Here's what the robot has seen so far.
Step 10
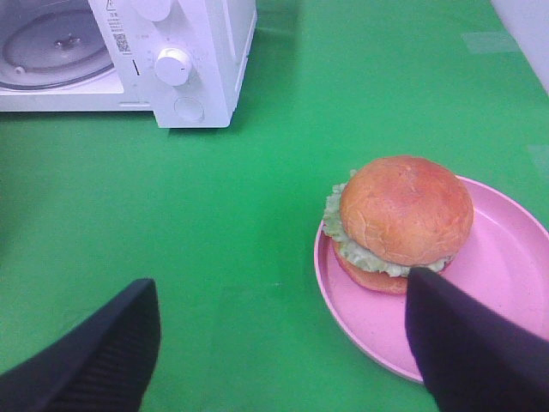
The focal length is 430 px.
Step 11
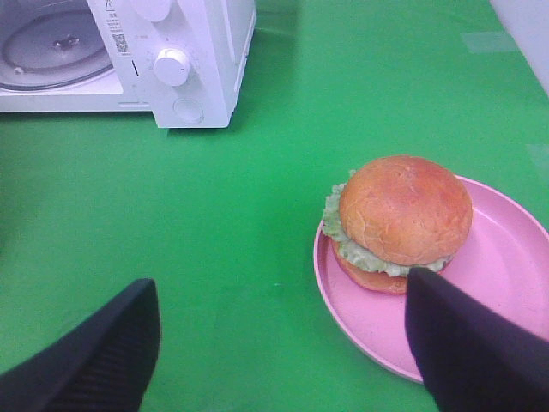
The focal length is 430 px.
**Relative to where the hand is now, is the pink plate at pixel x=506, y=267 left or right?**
Right

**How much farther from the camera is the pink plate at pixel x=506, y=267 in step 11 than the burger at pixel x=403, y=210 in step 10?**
62 millimeters

